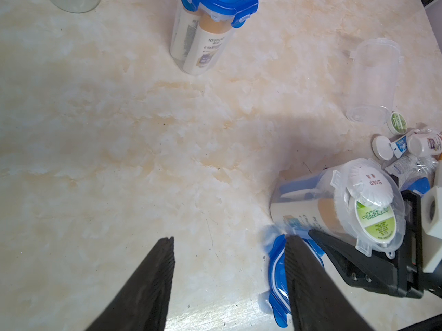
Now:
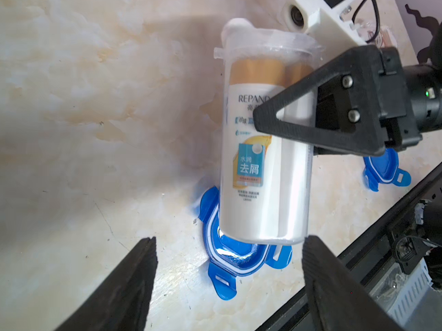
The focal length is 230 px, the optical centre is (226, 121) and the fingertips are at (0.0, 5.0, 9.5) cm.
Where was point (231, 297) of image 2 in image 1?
[284, 326]
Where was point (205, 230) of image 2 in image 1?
[271, 266]
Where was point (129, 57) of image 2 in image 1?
[241, 128]
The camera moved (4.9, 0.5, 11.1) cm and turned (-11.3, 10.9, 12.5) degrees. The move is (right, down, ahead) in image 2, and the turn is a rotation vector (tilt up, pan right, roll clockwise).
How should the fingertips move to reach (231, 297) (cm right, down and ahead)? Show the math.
Match in image 1: (284, 326)
Lens distortion: small
With the camera's turn undone = (284, 326) rotated by (11.3, -10.9, -12.5) degrees = (266, 241)
Parallax in y = 241 − 297 = -56 px
Pixels from centre = 241 − 121 = 120 px
Depth = (focal length × move down − pixels from centre × move ahead) ÷ parallax = (230 × 0.5 − 120 × 11.1) ÷ (-56) = (115 − 1332) ÷ (-56) = -1217 ÷ (-56) = 21.7 cm
Right of the camera ≈ 0.4 cm
Down from the camera ≈ 15.6 cm
From the fingertips = (right, down, depth) − fingertips = (0.4, 15.6, 21.7) − (0.0, 5.0, 9.5) = (0.4, 10.6, 12.2) cm
If I closed now, would that point be between the fingertips? no
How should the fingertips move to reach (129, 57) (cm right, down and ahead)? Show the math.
Match in image 1: (241, 128)
Lens distortion: small
With the camera's turn undone = (241, 128) rotated by (11.3, -10.9, -12.5) degrees = (193, 84)
Parallax in x = 193 − 129 = 64 px
Pixels from centre = 193 − 226 = -33 px
Depth = (focal length × move right − pixels from centre × move ahead) ÷ parallax = (230 × 4.9 − (-33) × 11.1) ÷ 64 = (1127 − (-366.3)) ÷ 64 = 1493.3 ÷ 64 = 23.3 cm
Right of the camera ≈ -10.0 cm
Down from the camera ≈ -6.1 cm
From the fingertips = (right, down, depth) − fingertips = (-10.0, -6.1, 23.3) − (0.0, 5.0, 9.5) = (-10.0, -11.1, 13.8) cm
If I closed now, would that point be between the fingertips? no
